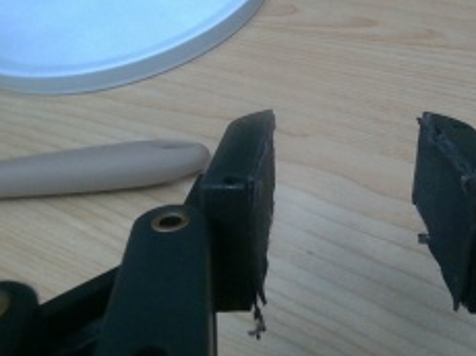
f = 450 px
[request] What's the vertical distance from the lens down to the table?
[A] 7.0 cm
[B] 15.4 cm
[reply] [B]
